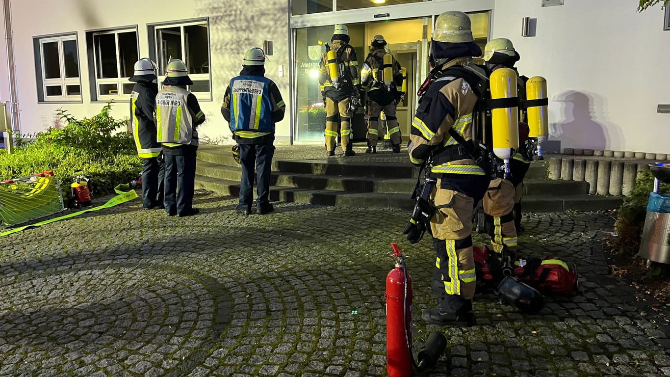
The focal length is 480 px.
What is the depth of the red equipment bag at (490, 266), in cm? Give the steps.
Edges: (485, 245), (488, 292)
Real size ≈ 39.3 cm
Size in the image = √((488 − 485)² + (292 − 245)²) = 47 px
Distance from the camera = focal length × real size ÷ size in the image = 480 × 39.3 ÷ 47 = 401.4 cm
